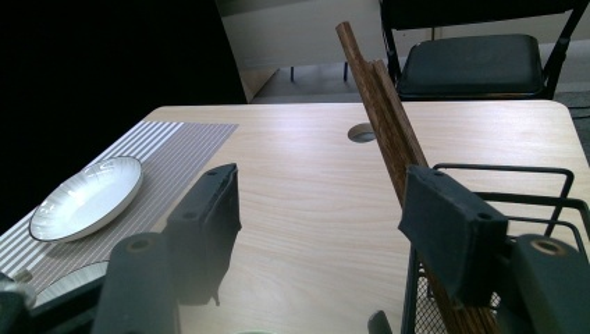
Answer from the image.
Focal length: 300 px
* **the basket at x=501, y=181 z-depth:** 330 mm
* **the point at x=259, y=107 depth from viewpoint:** 609 mm
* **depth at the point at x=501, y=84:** 839 mm
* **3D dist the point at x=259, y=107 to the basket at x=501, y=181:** 430 mm
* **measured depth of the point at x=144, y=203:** 473 mm
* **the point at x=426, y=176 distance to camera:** 92 mm
